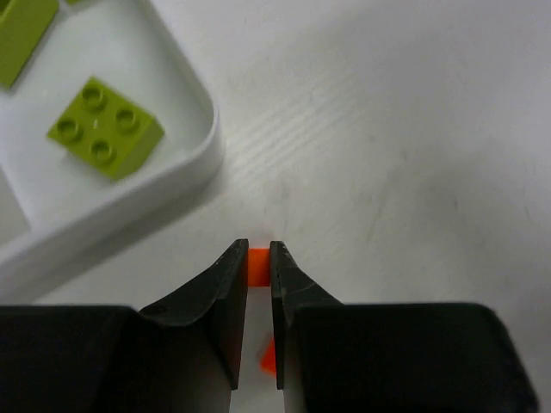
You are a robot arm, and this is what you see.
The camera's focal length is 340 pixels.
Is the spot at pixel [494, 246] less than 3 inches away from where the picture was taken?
No
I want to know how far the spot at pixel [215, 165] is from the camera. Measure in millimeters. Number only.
149
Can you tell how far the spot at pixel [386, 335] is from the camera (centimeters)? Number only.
3
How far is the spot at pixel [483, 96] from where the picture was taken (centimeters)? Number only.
18
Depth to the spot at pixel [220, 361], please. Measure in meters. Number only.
0.07
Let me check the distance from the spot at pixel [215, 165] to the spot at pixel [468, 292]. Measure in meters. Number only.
0.14
